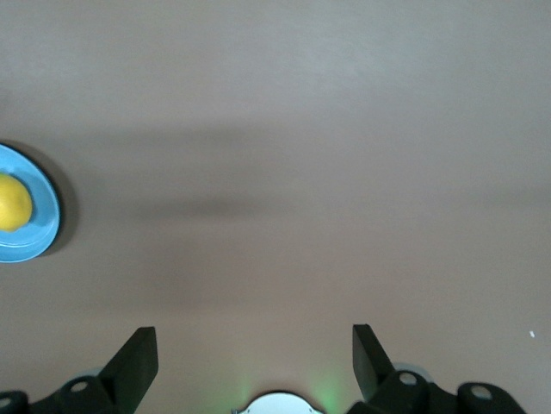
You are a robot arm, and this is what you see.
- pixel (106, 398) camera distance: 96 mm
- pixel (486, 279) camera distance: 573 mm
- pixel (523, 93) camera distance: 469 mm
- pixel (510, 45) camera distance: 448 mm
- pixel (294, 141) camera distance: 495 mm
